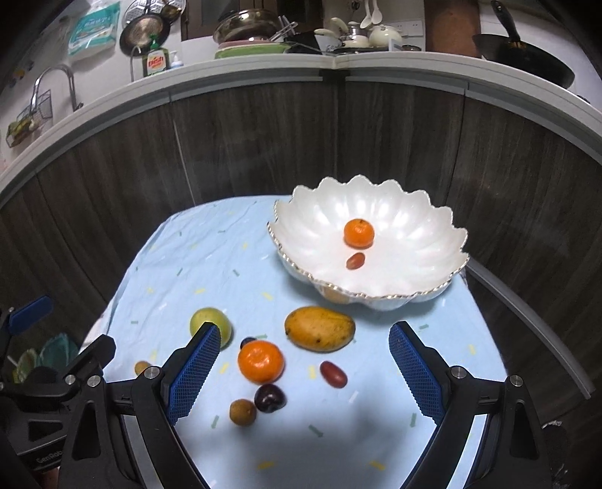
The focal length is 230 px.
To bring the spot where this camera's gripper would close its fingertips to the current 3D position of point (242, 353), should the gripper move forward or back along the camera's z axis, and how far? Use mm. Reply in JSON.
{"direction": "forward", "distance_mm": 79}

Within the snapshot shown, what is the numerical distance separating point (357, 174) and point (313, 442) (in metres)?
0.64

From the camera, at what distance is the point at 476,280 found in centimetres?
39.7

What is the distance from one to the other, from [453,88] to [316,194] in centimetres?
34.3

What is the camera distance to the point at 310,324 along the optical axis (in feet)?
0.75

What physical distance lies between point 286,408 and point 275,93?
626 mm

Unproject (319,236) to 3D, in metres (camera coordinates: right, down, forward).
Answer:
(0.025, -0.038, 0.380)

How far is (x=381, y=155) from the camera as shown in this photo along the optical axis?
51.7 centimetres

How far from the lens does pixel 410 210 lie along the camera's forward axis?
0.37 metres

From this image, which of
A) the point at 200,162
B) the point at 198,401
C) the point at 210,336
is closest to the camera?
the point at 210,336

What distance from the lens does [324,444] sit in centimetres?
15.9

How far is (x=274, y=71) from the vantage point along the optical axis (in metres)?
0.43

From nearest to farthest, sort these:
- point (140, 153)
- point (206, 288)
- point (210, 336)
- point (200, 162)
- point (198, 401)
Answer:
1. point (210, 336)
2. point (198, 401)
3. point (206, 288)
4. point (140, 153)
5. point (200, 162)

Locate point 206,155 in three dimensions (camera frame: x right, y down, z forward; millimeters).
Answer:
(-236, -250, 484)

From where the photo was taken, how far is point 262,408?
178 mm

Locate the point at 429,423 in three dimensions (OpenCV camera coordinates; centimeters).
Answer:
(12.2, 16.0, 15.9)

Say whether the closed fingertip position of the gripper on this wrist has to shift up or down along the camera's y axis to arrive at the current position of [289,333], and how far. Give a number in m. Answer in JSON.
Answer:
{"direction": "down", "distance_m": 0.042}

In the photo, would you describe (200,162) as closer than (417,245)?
No

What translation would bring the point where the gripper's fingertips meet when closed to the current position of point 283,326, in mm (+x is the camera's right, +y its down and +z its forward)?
(-25, 43, 135)

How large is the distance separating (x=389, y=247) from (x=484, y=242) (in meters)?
0.22

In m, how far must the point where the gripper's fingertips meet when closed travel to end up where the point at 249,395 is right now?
0.14

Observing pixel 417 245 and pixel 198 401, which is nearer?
pixel 198 401

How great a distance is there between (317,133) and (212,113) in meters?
0.30

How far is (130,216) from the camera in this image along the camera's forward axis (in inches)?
17.95

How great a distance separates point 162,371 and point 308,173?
0.67 meters

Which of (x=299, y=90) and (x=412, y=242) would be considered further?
(x=299, y=90)

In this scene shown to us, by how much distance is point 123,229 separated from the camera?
460 millimetres
